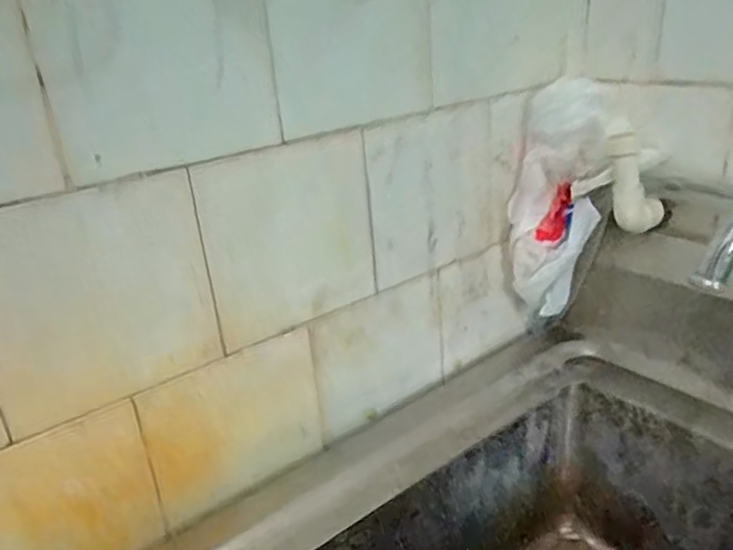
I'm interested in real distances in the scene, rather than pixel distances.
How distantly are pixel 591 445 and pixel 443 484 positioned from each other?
0.619 ft

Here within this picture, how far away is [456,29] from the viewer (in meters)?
0.567

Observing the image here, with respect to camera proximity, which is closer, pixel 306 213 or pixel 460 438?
pixel 306 213

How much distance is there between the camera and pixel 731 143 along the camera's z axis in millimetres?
558

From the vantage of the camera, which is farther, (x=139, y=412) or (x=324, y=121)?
(x=324, y=121)

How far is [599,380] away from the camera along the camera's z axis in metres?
0.632

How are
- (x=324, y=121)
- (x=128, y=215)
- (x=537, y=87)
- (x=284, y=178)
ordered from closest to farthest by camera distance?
1. (x=128, y=215)
2. (x=284, y=178)
3. (x=324, y=121)
4. (x=537, y=87)

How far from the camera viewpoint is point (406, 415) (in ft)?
1.897

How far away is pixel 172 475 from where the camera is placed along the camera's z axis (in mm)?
482

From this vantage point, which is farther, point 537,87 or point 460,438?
point 537,87

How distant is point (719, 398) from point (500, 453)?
21.6 centimetres

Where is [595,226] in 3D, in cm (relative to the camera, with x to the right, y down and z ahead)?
(23.3, -5.0, 62.9)

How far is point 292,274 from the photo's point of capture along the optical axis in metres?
0.512

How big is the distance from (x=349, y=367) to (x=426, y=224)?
15.0 cm

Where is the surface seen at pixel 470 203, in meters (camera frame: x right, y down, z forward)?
(0.102, -0.070, 0.605)

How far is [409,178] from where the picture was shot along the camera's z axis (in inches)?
21.60

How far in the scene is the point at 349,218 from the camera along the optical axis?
0.520 meters

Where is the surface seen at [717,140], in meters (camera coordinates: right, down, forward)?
(0.319, -0.122, 0.561)

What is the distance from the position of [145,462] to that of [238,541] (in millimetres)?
91

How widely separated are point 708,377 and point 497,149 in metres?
0.300

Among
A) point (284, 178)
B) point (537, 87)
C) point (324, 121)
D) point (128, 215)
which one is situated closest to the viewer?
point (128, 215)

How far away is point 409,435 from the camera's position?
557 mm

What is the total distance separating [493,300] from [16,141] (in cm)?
47.3
